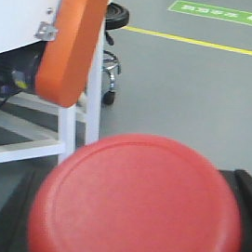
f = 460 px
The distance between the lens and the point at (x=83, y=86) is 137.2 cm.
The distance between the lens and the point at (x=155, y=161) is 9.1 cm.
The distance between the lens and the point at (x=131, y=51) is 266.8 cm.
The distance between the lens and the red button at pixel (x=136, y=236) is 8.0 cm.
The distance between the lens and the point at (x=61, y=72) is 125.2 cm.
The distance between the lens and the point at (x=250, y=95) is 229.0 cm.
